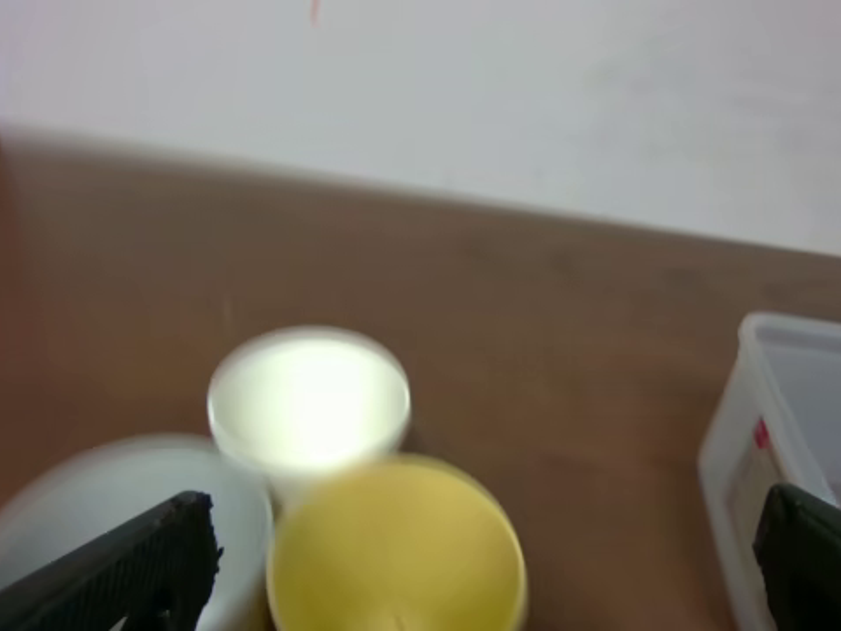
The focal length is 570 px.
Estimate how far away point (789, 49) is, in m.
0.51
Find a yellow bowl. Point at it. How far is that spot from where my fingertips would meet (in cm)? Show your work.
Where the fingertips would meet: at (470, 518), depth ≈ 9.5 cm
Yellow bowl: at (395, 558), depth ≈ 20.9 cm
Forward = object depth − fingertip depth = 20.9 − 9.5 = 11.4 cm
Right of the fingertips ≈ -2.9 cm
Down from the fingertips ≈ 5.5 cm
Distance = √(forward² + right² + down²) = √(11.4² + (-2.9)² + 5.5²) = 13.0 cm
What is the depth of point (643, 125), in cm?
55.8
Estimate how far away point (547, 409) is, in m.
0.36
